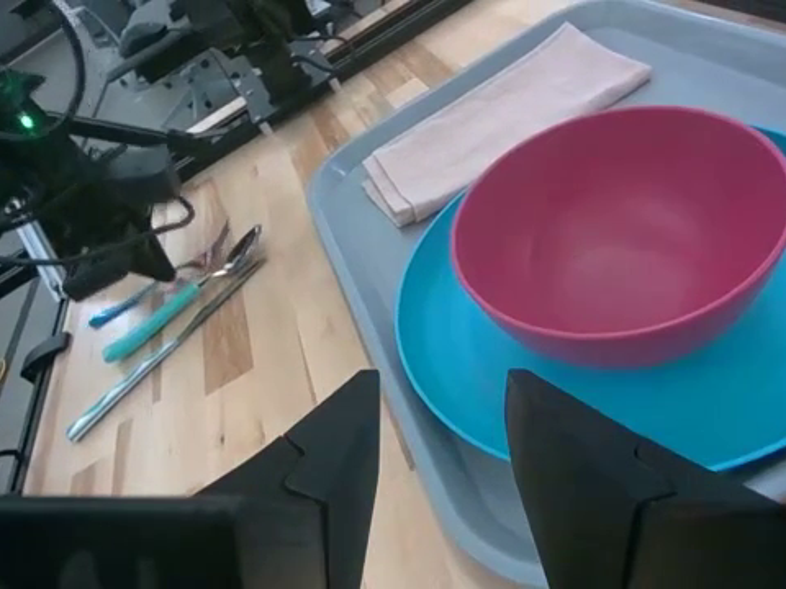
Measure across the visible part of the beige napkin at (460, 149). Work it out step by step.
Physical span ≈ 24.0 cm
Edges: (378, 204), (607, 51)
Apparent span = √((607 − 378)² + (204 − 51)²) = 275 px
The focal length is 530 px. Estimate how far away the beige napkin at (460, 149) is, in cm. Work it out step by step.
Distance from the camera = focal length × physical span / apparent span = 530 × 24.0 / 275 = 46.3 cm
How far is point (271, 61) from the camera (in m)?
0.657
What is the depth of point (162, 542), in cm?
3.5
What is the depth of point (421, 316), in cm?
33.2
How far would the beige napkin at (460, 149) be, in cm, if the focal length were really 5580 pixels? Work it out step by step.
Distance from the camera = focal length × physical span / apparent span = 5580 × 24.0 / 275 = 487.0 cm
